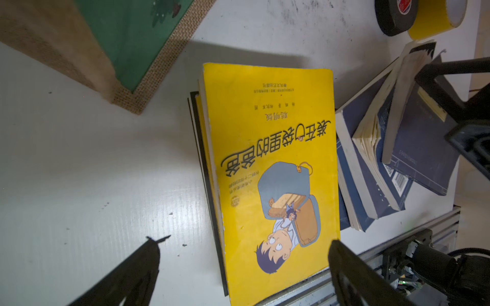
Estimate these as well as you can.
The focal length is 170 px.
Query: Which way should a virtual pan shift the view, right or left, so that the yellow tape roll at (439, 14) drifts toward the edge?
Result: left
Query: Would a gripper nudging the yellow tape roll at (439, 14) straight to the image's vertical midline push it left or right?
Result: left
